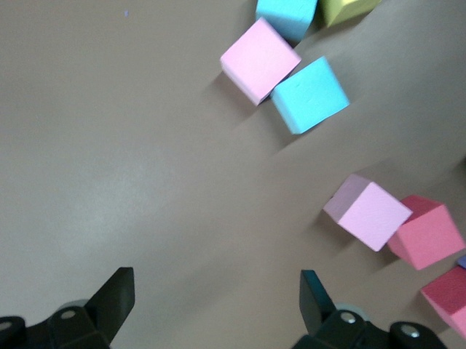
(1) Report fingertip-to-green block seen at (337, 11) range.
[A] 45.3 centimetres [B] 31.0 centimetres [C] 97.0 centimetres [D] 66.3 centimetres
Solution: B
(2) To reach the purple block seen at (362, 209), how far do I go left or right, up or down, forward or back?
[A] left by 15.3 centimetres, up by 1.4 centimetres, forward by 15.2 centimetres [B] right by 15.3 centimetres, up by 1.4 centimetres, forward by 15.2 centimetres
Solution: B
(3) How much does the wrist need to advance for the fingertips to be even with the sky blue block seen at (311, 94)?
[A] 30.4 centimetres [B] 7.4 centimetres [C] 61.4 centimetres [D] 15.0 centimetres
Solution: D
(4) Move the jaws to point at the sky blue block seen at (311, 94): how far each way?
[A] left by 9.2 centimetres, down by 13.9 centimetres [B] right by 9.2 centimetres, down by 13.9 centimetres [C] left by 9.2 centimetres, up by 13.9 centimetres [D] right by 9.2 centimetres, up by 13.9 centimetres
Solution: D
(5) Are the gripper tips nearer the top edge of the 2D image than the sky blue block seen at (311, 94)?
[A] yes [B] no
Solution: B
